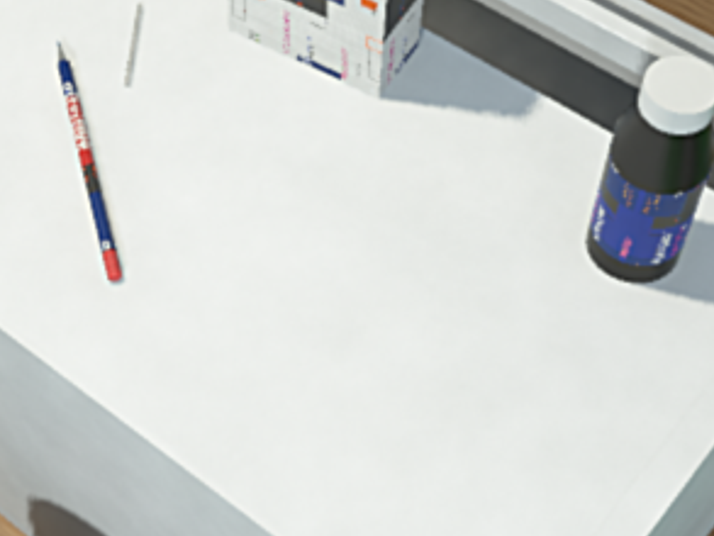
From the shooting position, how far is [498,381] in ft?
2.369

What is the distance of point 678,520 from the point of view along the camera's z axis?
768 millimetres

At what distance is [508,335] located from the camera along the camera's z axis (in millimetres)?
735

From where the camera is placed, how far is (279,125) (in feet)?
2.611

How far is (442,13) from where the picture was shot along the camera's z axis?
3.033 ft

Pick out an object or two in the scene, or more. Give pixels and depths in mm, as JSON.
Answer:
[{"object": "bottle", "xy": [656, 171], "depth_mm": 685}, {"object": "pen", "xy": [88, 169], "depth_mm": 768}]
